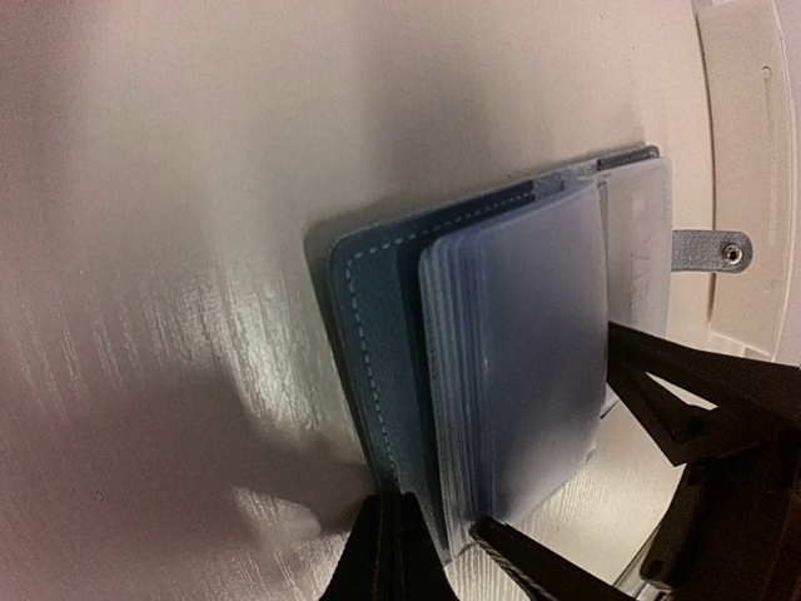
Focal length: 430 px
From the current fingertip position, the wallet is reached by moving 0 cm left, 5 cm up and 1 cm forward.
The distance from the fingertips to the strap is 16 cm.
